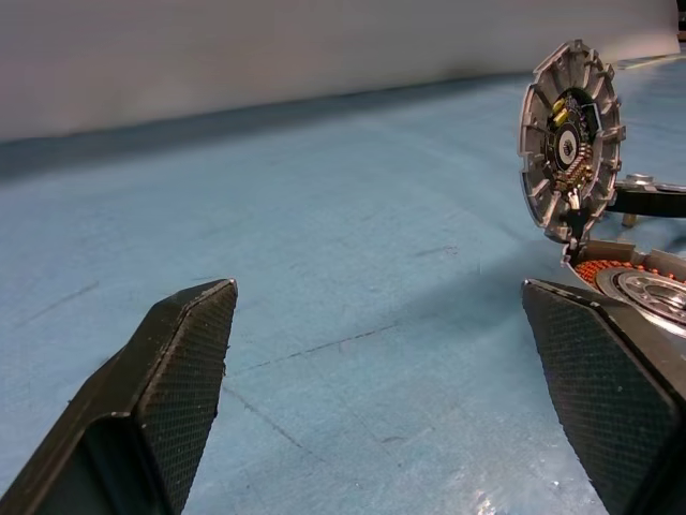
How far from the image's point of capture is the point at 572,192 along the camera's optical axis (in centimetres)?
20.0

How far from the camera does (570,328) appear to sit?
8.4cm

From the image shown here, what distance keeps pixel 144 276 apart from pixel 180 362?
0.210 meters

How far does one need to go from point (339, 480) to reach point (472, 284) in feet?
0.450

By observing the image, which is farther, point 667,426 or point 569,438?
point 569,438

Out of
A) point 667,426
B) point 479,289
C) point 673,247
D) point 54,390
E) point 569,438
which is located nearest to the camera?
point 667,426

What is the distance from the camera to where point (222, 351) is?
0.316ft

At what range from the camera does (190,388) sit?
0.076 meters

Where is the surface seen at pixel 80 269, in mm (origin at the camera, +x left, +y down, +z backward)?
(165, 5, -265)

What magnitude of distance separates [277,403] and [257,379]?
0.017 meters

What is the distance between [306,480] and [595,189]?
185 millimetres

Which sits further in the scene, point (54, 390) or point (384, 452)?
point (54, 390)

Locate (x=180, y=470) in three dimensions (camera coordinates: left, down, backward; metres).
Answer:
(0.028, 0.036, -0.072)

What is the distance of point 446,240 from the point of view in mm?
285

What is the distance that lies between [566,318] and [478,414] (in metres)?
0.098

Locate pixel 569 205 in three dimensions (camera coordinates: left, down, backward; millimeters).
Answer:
(-109, -27, -200)

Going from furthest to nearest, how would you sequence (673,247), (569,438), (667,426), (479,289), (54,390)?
(673,247) > (479,289) > (54,390) > (569,438) > (667,426)

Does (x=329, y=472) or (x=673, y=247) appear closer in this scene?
(x=329, y=472)

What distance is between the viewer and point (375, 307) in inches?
8.98

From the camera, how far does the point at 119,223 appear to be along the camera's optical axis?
31.5 centimetres

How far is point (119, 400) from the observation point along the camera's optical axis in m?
0.061

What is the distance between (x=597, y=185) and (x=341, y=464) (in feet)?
0.573

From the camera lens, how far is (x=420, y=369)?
190 mm
